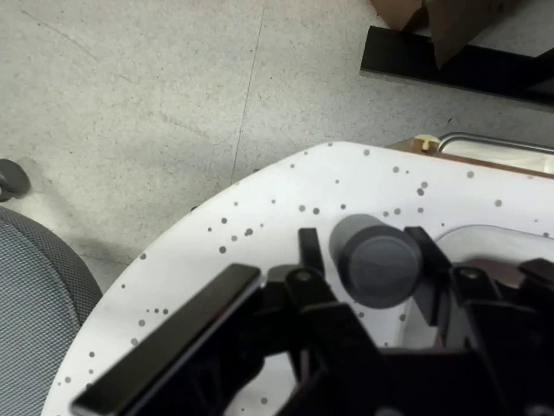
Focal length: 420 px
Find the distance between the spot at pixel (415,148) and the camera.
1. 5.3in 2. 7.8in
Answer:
2.
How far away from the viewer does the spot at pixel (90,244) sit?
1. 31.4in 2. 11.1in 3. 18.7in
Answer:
1.
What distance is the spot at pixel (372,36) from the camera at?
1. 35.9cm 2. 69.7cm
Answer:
2.
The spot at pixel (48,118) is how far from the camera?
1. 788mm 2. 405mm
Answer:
1.
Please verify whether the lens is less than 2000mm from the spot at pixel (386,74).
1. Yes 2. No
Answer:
1.
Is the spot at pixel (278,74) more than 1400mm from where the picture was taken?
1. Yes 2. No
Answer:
2.
